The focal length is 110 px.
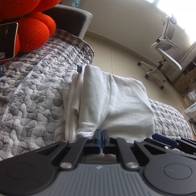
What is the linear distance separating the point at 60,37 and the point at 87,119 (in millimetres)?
434

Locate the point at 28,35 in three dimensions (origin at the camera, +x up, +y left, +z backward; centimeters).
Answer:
(17.1, 18.1, -22.3)

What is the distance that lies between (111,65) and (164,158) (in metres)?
1.324

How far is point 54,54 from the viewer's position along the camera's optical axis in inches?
12.19

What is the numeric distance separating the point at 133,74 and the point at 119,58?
0.372 m

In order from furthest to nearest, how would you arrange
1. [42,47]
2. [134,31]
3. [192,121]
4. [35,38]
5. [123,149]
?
[134,31] > [192,121] > [42,47] > [35,38] > [123,149]

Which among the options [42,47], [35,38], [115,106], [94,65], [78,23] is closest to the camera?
[115,106]

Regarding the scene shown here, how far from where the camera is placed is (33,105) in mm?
168

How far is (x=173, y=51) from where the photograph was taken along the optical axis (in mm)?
1657

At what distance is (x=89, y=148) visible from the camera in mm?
92

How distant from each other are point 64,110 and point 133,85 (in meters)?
0.155

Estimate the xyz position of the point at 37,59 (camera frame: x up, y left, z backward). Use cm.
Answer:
(11.1, 16.9, -27.3)

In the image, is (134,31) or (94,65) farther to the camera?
(134,31)

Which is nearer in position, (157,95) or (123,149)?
(123,149)

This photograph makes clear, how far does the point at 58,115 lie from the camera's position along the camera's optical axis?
0.576ft

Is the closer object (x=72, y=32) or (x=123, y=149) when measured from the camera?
(x=123, y=149)

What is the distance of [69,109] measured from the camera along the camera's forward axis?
167 mm

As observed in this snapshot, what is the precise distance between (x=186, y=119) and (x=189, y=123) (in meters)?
0.082

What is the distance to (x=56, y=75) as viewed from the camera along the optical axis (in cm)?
24.7

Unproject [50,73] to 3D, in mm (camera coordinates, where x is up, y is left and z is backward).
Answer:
(61, 112, -248)

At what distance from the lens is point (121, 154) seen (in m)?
0.070

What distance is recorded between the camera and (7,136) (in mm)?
120

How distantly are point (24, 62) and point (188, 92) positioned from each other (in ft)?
8.337
